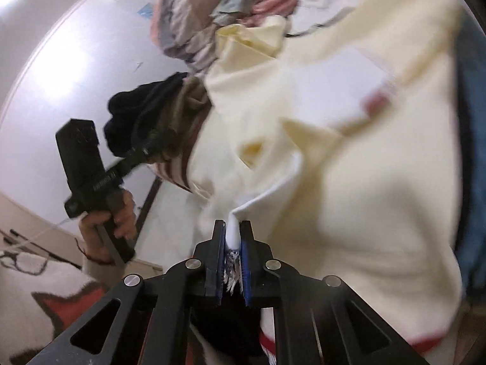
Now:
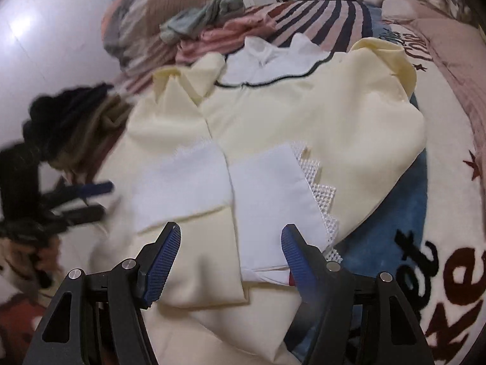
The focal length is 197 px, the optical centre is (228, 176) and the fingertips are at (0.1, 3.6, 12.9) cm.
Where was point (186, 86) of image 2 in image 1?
[256, 41]
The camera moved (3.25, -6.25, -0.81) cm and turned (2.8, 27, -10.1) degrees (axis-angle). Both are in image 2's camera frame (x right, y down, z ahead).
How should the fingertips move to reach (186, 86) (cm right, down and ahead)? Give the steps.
Match in image 1: (256, 41)
Lens distortion: too large to triangulate
Depth by eye ≈ 30.1 cm
Right of the camera ≈ -7.2 cm
Down from the camera ≈ -15.2 cm
Offset = (right, down, depth) - fingertips = (-7.2, -15.2, 30.1) - (0.1, 3.6, 12.9) = (-7.3, -18.8, 17.2) cm
Is that point where the fingertips would close? no
